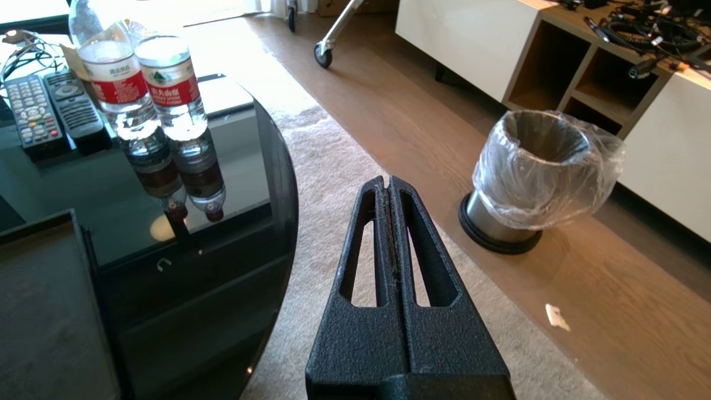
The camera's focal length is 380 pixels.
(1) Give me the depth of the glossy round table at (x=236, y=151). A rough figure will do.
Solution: approximately 53 centimeters
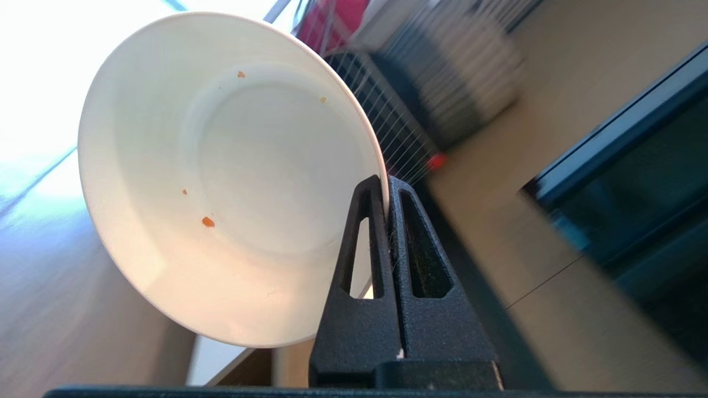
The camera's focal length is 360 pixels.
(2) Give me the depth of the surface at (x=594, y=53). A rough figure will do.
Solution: approximately 93 centimeters
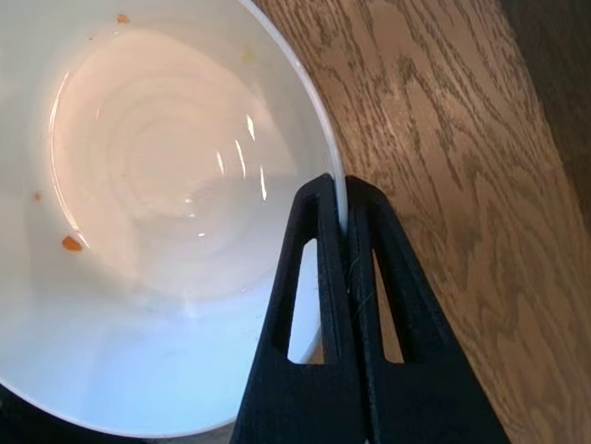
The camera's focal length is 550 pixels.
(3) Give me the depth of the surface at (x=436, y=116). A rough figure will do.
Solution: approximately 60 centimeters
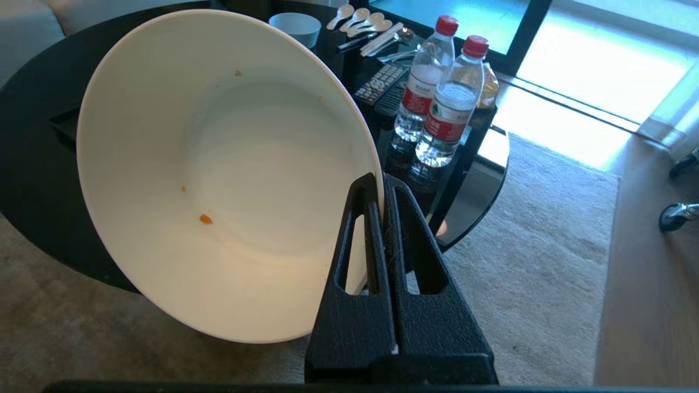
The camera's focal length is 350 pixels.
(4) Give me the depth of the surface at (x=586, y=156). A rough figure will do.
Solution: approximately 142 centimeters
